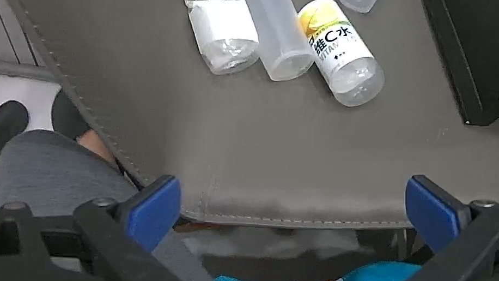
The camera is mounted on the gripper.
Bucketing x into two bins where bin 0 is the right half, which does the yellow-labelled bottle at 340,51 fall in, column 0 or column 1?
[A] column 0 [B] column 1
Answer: A
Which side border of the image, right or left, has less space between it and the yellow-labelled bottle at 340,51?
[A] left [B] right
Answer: B
